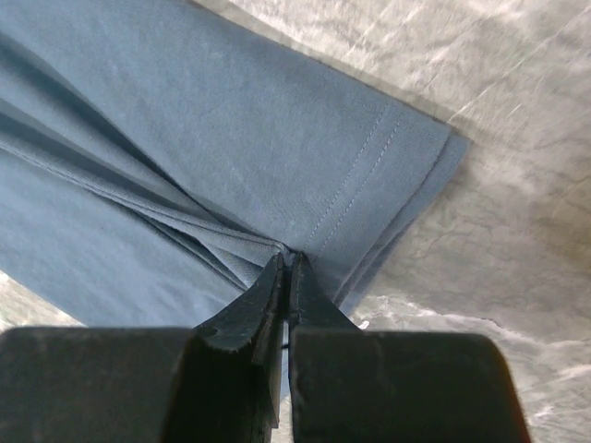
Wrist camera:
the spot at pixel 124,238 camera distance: 198 millimetres
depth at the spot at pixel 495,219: 130 millimetres
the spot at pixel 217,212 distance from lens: 167 millimetres
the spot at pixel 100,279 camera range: 225 millimetres
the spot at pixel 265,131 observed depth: 140 millimetres
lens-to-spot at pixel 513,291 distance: 142 millimetres
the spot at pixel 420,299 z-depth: 159 millimetres
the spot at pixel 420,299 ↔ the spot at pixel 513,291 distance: 36 millimetres
